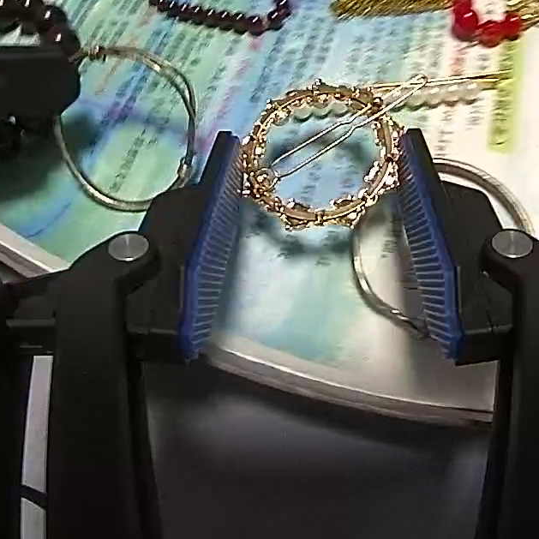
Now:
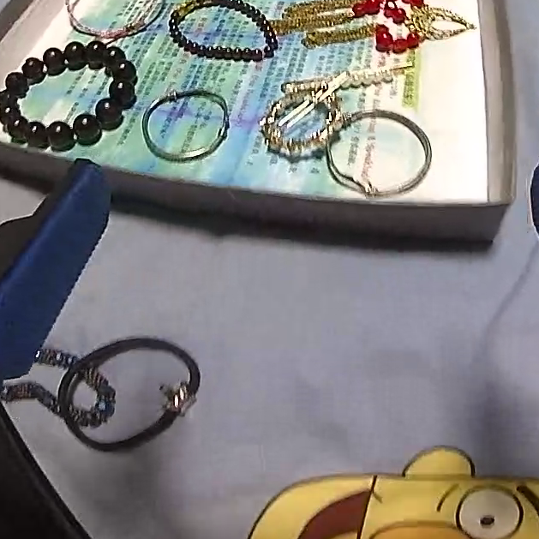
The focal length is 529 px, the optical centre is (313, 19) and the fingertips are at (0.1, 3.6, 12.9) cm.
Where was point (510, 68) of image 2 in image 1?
out of view
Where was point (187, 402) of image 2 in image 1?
out of view
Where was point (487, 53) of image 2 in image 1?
out of view
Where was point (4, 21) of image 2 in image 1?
out of view
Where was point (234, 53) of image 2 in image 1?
[221, 18]
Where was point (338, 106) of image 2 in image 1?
[386, 143]
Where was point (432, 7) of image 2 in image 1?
out of view
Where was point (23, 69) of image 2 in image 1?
out of view
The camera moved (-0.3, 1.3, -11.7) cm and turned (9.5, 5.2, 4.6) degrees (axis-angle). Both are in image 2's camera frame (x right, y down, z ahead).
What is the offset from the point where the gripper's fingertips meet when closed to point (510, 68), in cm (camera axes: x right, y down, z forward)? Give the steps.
Match in image 1: out of view, so can't triangulate
Depth ≈ 22.1 cm
Right of the camera ≈ 8.6 cm
Down from the camera ≈ 2.2 cm
From the fingertips = (right, down, depth) - fingertips = (8.6, 2.2, 22.1) - (0.1, 3.6, 12.9) = (8.5, -1.4, 9.2) cm
Between the fingers? no
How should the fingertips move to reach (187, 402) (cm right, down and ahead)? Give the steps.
Match in image 1: out of view, so can't triangulate
Depth ≈ 15.0 cm
Right of the camera ≈ -4.6 cm
Down from the camera ≈ 13.9 cm
From the fingertips = (right, down, depth) - fingertips = (-4.6, 13.9, 15.0) - (0.1, 3.6, 12.9) = (-4.7, 10.3, 2.1) cm
Between the fingers? no
